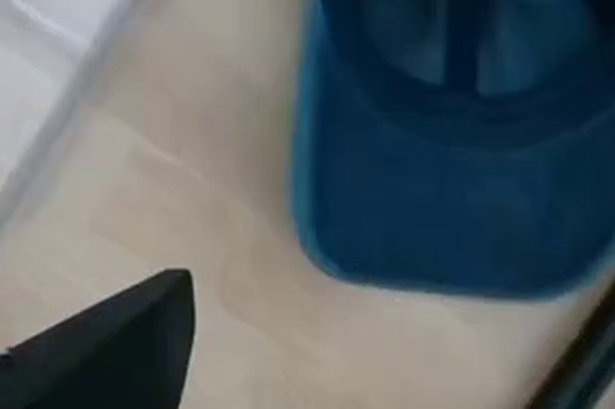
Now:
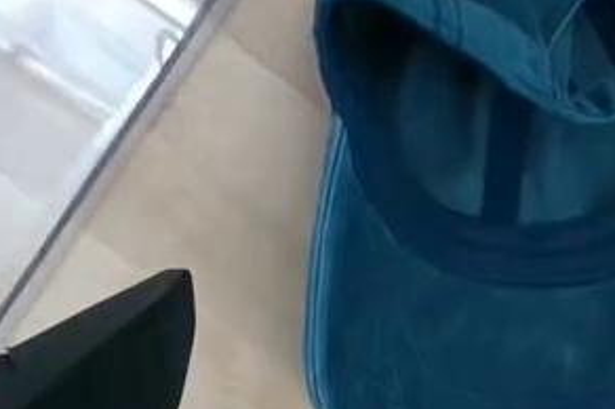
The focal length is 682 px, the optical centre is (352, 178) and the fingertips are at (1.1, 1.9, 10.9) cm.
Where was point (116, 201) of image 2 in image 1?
[124, 80]
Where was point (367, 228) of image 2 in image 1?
[343, 98]
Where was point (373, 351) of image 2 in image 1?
[353, 206]
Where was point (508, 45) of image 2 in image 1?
out of view
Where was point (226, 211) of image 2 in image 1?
[219, 86]
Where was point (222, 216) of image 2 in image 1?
[215, 90]
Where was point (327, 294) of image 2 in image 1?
[310, 157]
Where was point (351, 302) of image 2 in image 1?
[332, 164]
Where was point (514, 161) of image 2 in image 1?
[471, 35]
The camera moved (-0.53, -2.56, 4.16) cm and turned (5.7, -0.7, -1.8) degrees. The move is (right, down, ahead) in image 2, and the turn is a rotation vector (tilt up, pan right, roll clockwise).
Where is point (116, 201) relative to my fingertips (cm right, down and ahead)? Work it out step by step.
Same point in image 1: (124, 80)
Lens distortion: small
Corrected for the turn = (124, 80) rotated by (-5.7, 0.7, 1.8) degrees = (137, 142)
Parallax in y = 142 - 201 = -59 px
Pixels from centre = 142 - 178 = -36 px
Depth = (focal length * move down - pixels from centre * move ahead) / parallax = (682 * (-2.56) - (-36) * 4.16) / (-59) = (-1745.92 - (-149.76)) / (-59) = -1596.16 / (-59) = 27.1 cm
Right of the camera = (x - centre x) * depth / focal length = (116 - 352) * 27.1 / 682 = -9.4 cm
Down from the camera = (y - centre y) * depth / focal length = (201 - 178) * 27.1 / 682 = 0.9 cm
From the fingertips = (right, down, depth) - fingertips = (-9.4, 0.9, 27.1) - (1.1, 1.9, 10.9) = (-10.5, -1.0, 16.2) cm
Is that point where the fingertips would close? no
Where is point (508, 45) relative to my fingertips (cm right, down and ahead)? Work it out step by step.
Same point in image 1: out of view, so can't triangulate
Depth ~ 23.2 cm
Right of the camera = (x - centre x) * depth / focal length = (508 - 352) * 23.2 / 682 = 5.3 cm
Down from the camera = (y - centre y) * depth / focal length = (45 - 178) * 23.2 / 682 = -4.5 cm
From the fingertips = (right, down, depth) - fingertips = (5.3, -4.5, 23.2) - (1.1, 1.9, 10.9) = (4.2, -6.4, 12.3) cm
Is that point where the fingertips would close? no
